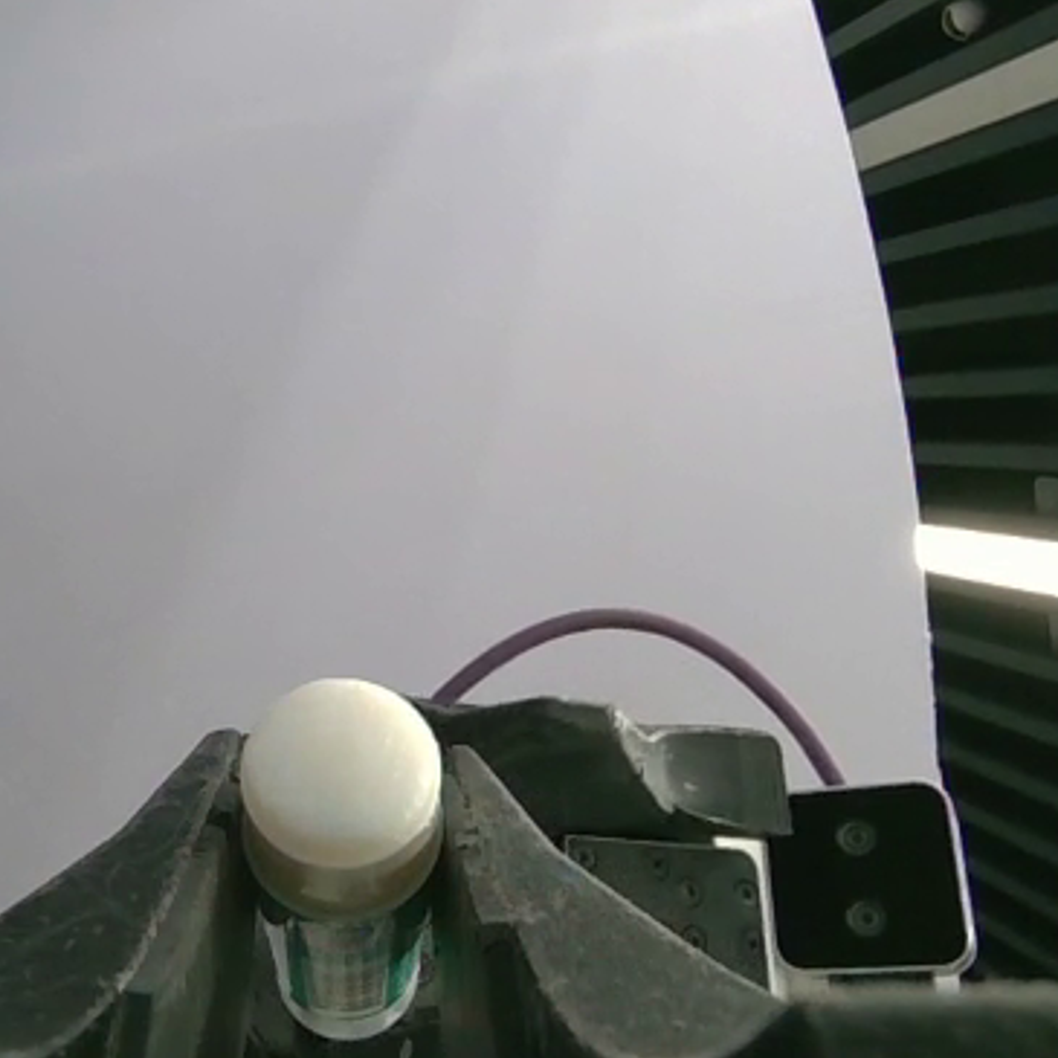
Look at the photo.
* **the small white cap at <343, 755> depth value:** 109 mm
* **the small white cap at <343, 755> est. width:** 18 mm
